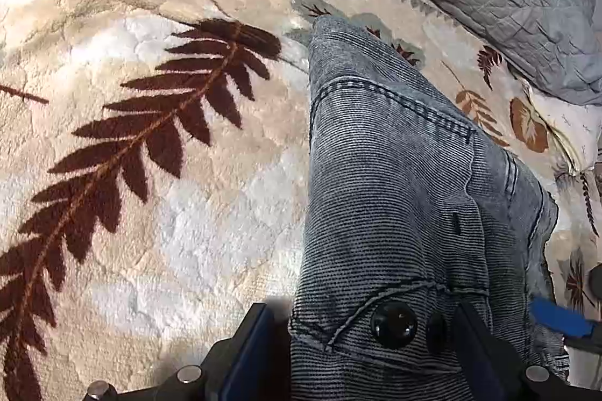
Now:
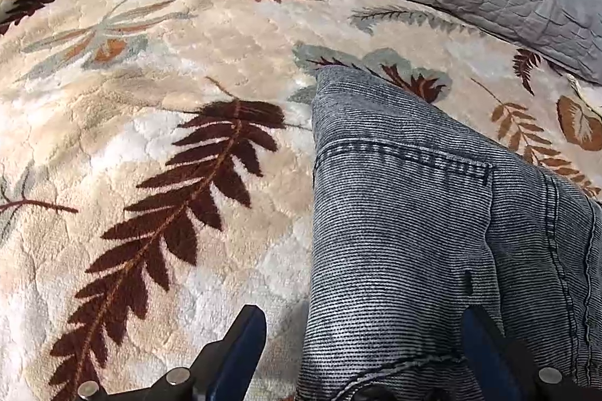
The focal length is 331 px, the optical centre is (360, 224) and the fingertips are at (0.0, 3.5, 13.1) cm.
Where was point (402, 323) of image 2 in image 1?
[414, 243]
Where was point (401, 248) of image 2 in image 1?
[406, 178]
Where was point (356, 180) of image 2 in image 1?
[368, 113]
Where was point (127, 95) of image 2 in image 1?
out of view
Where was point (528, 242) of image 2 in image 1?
[495, 204]
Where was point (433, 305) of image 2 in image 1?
[429, 237]
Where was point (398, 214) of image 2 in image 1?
[402, 149]
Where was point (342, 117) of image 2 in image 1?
[350, 60]
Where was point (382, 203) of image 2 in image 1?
[390, 137]
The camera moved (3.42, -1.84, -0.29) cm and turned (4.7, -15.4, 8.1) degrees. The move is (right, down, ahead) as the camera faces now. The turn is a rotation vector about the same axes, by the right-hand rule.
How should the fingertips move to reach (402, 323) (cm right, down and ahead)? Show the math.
Same point in image 1: (414, 243)
Lens distortion: small
Corrected for the turn = (414, 243) rotated by (-4.7, 15.4, -8.1) degrees = (517, 258)
Shift in x = 517 - 402 = 115 px
Pixels from centre = 517 - 360 = 157 px
Depth = (focal length * move right - pixels from centre * move ahead) / shift = (331 * 3.42 - 157 * (-0.29)) / 115 = (1132.02 - (-45.53)) / 115 = 1177.55 / 115 = 10.2 cm
Right of the camera = (x - centre x) * depth / focal length = (402 - 360) * 10.2 / 331 = 1.3 cm
Down from the camera = (y - centre y) * depth / focal length = (323 - 224) * 10.2 / 331 = 3.1 cm
Offset = (right, down, depth) - fingertips = (1.3, 3.1, 10.2) - (0.0, 3.5, 13.1) = (1.3, -0.4, -2.9) cm
Between the fingers? maybe
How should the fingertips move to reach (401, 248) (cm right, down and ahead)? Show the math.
Same point in image 1: (406, 178)
Lens distortion: small
Corrected for the turn = (406, 178) rotated by (-4.7, 15.4, -8.1) degrees = (496, 190)
Shift in x = 496 - 401 = 95 px
Pixels from centre = 496 - 360 = 136 px
Depth = (focal length * move right - pixels from centre * move ahead) / shift = (331 * 3.42 - 136 * (-0.29)) / 95 = (1132.02 - (-39.44)) / 95 = 1171.46 / 95 = 12.3 cm
Right of the camera = (x - centre x) * depth / focal length = (401 - 360) * 12.3 / 331 = 1.5 cm
Down from the camera = (y - centre y) * depth / focal length = (248 - 224) * 12.3 / 331 = 0.9 cm
Offset = (right, down, depth) - fingertips = (1.5, 0.9, 12.3) - (0.0, 3.5, 13.1) = (1.5, -2.6, -0.8) cm
Between the fingers? no
